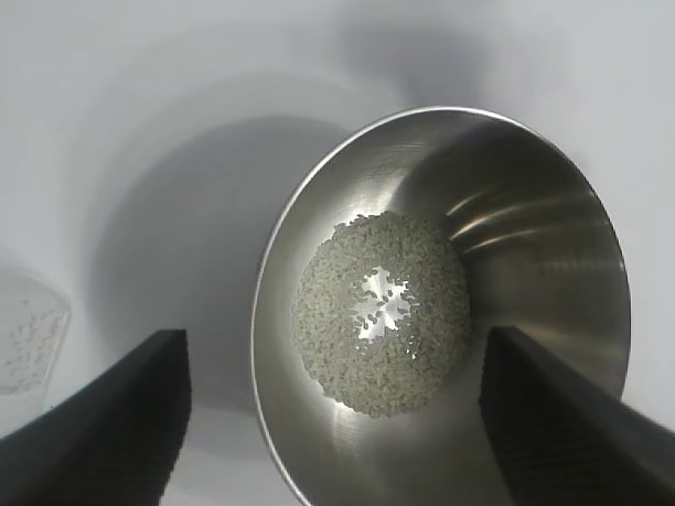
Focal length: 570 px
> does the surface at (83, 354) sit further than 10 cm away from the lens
yes
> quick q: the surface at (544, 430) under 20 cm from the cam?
yes
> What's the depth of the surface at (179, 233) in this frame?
I'd estimate 31.8 cm.
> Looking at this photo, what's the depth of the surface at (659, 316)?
43.5 cm or so.
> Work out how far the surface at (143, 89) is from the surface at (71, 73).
My estimate is 3.6 cm.
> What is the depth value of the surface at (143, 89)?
It's 31.1 cm away.
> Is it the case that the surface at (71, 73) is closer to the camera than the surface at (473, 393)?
yes
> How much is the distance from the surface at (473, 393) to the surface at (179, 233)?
Roughly 19.8 cm in a straight line.
